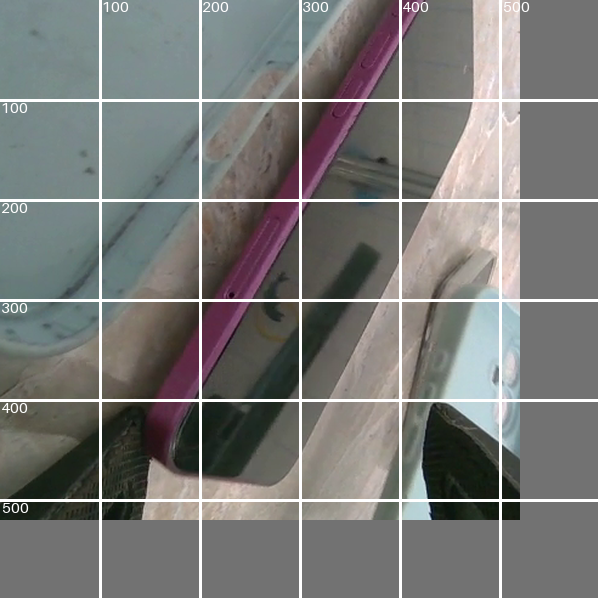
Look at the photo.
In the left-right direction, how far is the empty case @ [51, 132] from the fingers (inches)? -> About 1.3 inches to the left, I think.
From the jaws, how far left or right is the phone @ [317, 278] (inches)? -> Maybe 0.3 inches to the right.
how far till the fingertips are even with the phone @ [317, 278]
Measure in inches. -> Around 1.6 inches forward.
